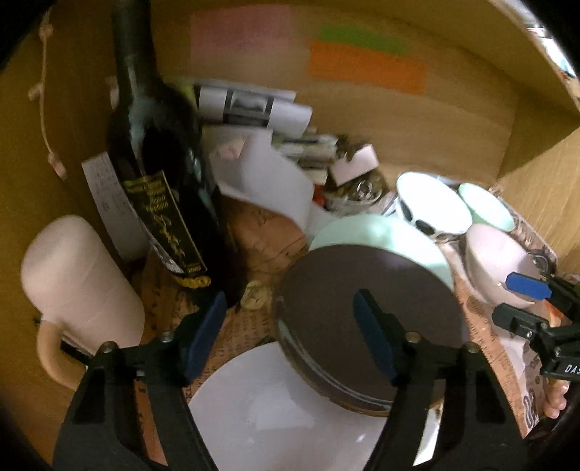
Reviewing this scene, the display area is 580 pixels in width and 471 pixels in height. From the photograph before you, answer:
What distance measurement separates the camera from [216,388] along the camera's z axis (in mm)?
135

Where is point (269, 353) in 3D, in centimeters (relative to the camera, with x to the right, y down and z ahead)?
(-1.7, 9.7, 16.4)

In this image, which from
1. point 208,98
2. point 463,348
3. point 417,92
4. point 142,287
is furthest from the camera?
point 417,92

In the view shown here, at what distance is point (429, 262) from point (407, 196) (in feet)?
0.332

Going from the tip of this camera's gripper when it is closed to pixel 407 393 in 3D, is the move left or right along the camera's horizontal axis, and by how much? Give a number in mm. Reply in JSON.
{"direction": "right", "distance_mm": 35}

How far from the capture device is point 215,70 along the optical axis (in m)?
0.249

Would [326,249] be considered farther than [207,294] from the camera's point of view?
Yes

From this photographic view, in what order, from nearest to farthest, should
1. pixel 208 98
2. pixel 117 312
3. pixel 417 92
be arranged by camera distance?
1. pixel 117 312
2. pixel 208 98
3. pixel 417 92

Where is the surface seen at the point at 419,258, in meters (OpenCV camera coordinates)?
(0.173, 0.032, 0.260)

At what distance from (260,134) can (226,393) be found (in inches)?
9.10

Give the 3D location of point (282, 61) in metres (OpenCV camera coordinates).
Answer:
(-0.010, -0.250, 0.250)

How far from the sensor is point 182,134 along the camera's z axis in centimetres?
12.4

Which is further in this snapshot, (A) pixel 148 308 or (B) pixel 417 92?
(B) pixel 417 92

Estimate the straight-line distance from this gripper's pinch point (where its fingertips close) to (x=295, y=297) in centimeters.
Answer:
6.1

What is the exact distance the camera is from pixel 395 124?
317mm

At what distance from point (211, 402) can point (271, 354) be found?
0.066 metres

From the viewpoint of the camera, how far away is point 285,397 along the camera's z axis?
0.478ft

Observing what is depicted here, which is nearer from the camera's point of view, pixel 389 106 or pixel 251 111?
pixel 251 111

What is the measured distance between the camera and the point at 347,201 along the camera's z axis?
0.298 meters

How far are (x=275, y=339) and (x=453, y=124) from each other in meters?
0.468

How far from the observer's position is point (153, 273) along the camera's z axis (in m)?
0.211

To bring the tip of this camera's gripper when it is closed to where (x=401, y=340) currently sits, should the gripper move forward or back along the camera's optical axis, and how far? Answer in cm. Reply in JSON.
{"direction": "back", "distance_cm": 6.1}

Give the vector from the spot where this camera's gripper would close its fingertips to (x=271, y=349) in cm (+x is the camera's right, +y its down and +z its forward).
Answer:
(-1.5, 6.0, 3.6)

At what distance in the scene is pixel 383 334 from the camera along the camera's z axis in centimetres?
7.5

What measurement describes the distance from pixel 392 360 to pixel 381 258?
0.193 metres

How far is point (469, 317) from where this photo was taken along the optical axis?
18.8 cm

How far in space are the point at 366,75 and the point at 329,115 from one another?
94 mm
